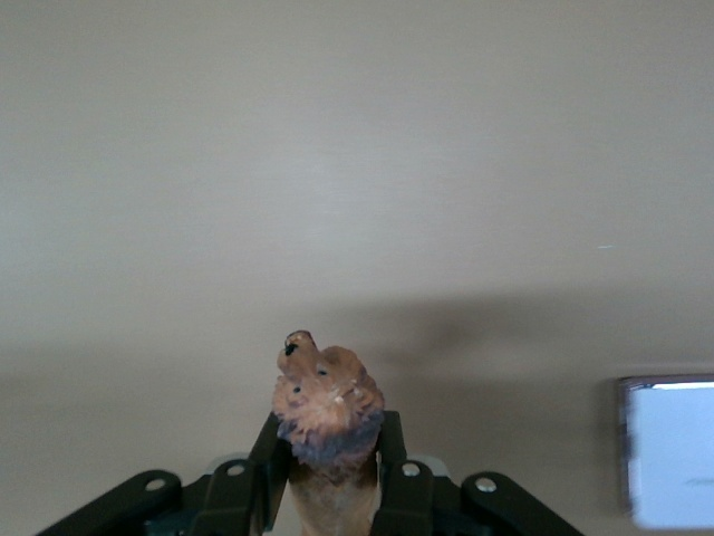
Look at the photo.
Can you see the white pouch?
No

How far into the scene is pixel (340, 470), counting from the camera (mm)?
139 millimeters

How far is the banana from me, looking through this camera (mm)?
Banana not visible

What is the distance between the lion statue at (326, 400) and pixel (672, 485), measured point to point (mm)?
247 millimeters

